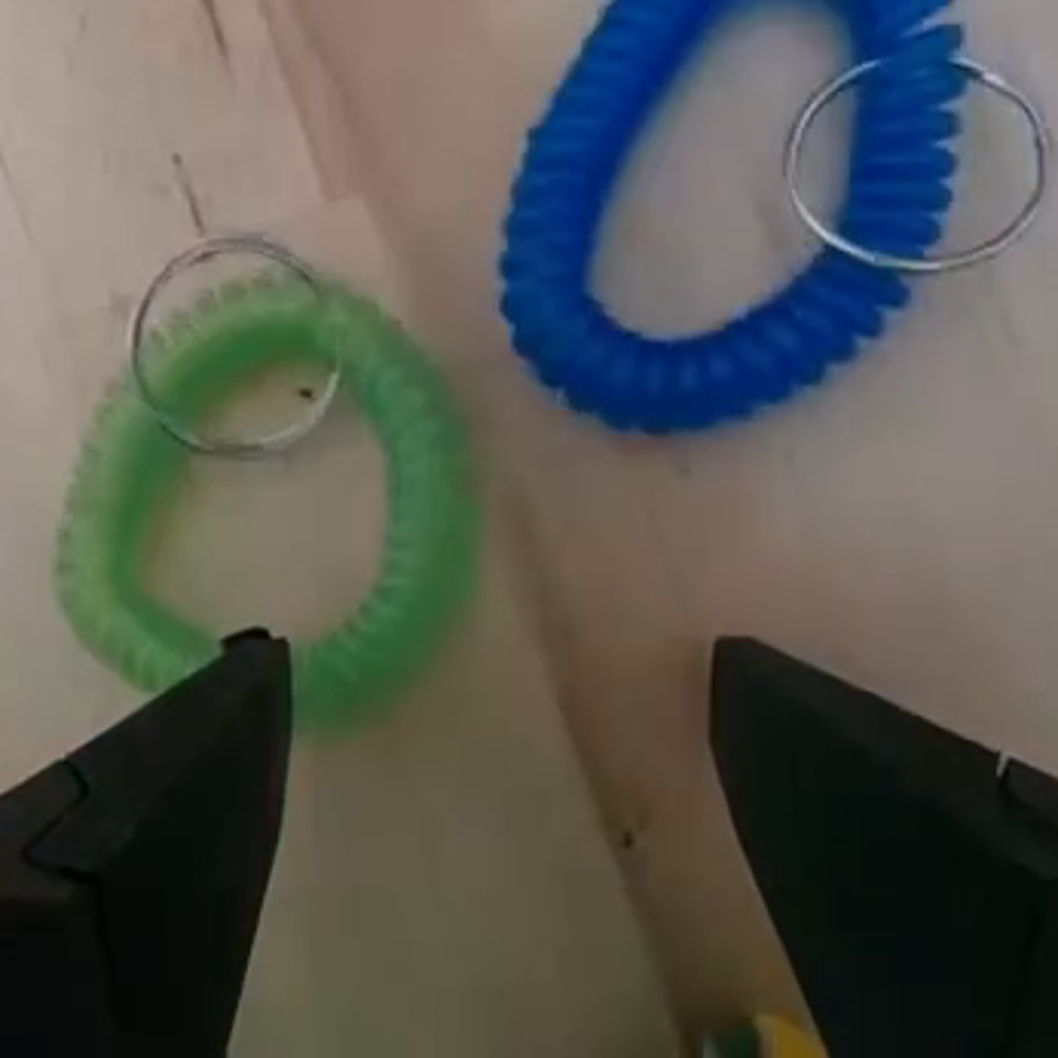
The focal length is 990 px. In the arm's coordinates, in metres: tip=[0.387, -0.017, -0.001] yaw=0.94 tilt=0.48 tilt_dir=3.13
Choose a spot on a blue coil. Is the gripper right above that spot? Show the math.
Blue coil: pixel (649, 383)
Where the gripper would land: (521, 682)
Gap right in the picture ≈ 0.016 m
Gap up in the picture ≈ 0.033 m
Picture right, in the arm's axes = (cos(yaw), sin(yaw)) = (cos(0.94), sin(0.94)) = (0.590, 0.808)
Picture up, in the arm's axes = (-sin(yaw), cos(yaw)) = (-0.808, 0.590)
Move = gap right * picture right + gap up * picture up = 0.016 * (0.590, 0.808) + 0.033 * (-0.808, 0.590) = (-0.017, 0.032) m
Goal = tip + move = (0.387, -0.017) + (-0.017, 0.032) = (0.370, 0.015) m
Length of the move = sqrt((-0.017)^2 + 0.032^2) = 0.036 m
Lined up (within 0.02 m)? 0.036 >= 0.02, so no
